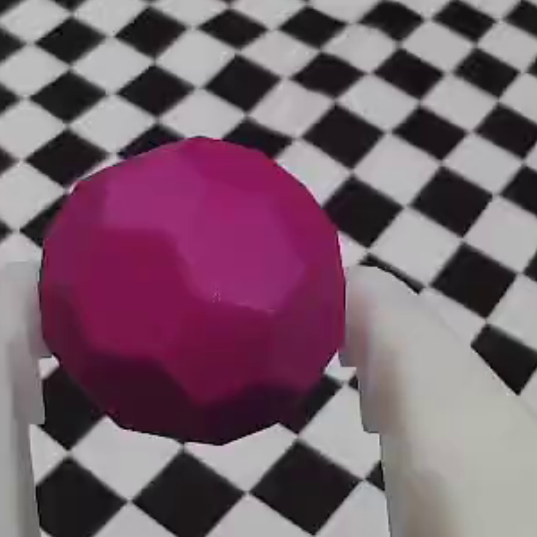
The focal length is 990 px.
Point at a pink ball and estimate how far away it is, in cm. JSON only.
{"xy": [196, 276], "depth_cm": 10.1}
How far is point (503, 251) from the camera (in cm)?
27.5
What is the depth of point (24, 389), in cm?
10.6
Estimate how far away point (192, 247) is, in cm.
10.2
